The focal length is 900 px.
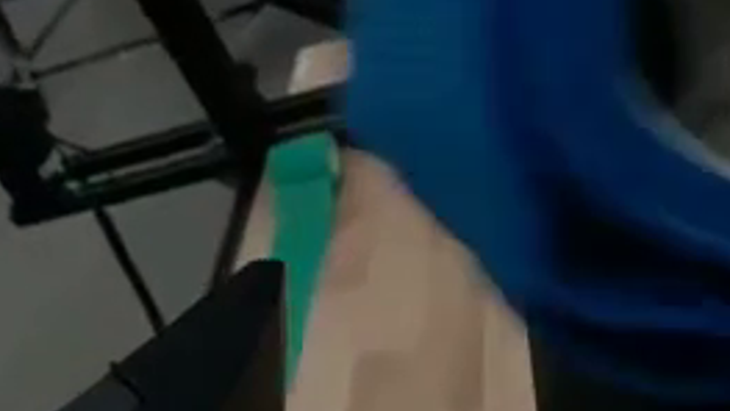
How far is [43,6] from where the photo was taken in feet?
10.995

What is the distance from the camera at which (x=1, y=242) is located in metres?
2.387

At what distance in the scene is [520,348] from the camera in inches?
21.31

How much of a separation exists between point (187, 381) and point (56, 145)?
844 mm

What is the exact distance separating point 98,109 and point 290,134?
208.3cm

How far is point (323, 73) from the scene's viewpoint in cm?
83.6

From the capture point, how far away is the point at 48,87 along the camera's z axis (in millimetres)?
2972

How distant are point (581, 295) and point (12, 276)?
2.379 m

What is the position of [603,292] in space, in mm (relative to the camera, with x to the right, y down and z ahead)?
(16, 6, 63)

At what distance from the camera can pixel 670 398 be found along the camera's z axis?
0.072 metres

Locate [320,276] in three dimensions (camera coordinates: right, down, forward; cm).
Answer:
(-3.3, 5.0, 65.2)

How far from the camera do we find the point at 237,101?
0.741m

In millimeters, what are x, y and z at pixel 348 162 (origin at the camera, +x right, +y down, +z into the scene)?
(-15, -36, 737)

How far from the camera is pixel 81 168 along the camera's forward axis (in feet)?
2.864

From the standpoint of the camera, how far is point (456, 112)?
62 millimetres

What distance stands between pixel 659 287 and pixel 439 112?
0.019 m

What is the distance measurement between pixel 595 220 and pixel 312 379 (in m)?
0.538

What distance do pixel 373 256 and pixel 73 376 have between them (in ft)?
4.676
